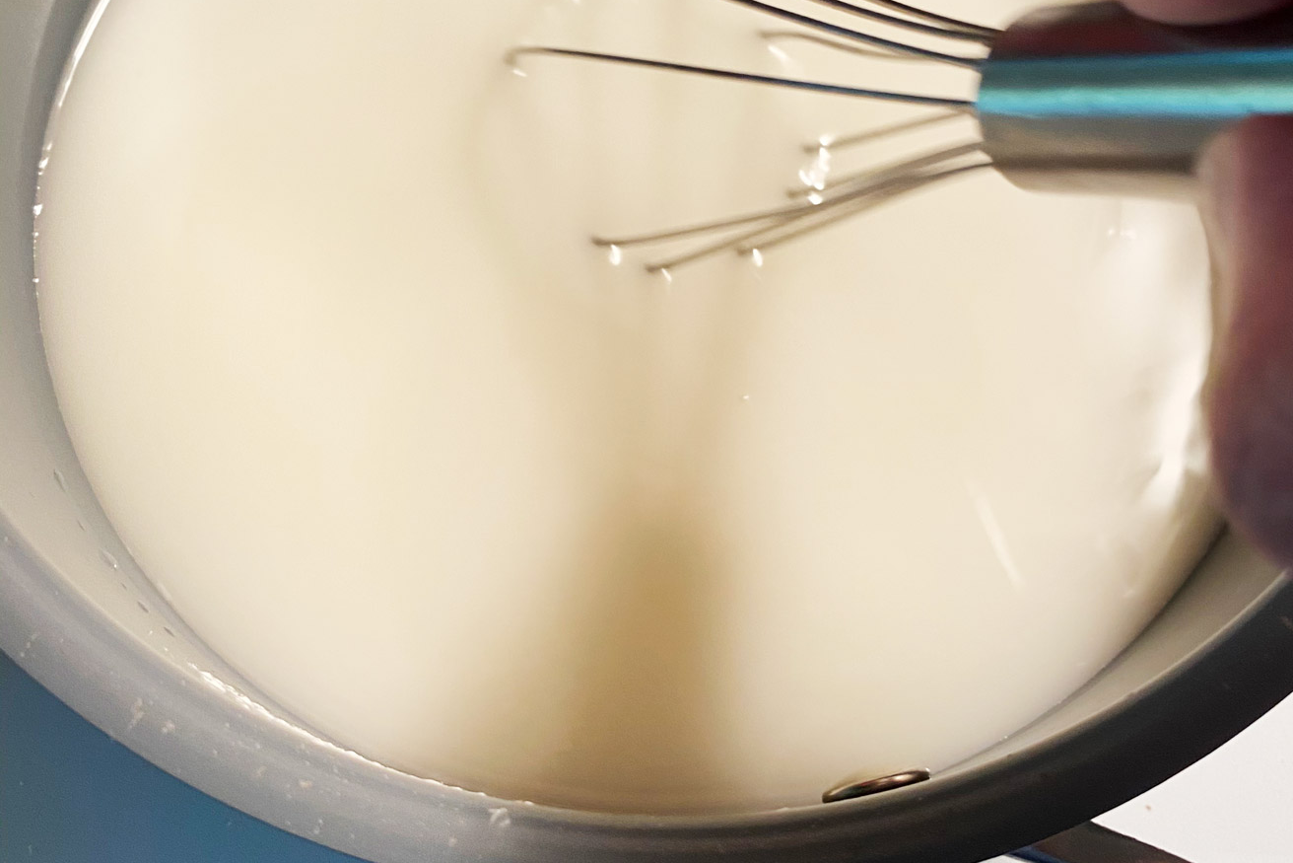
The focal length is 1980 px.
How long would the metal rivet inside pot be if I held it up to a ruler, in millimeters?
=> Roughly 14 millimeters.
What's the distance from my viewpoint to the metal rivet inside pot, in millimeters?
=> Roughly 252 millimeters.
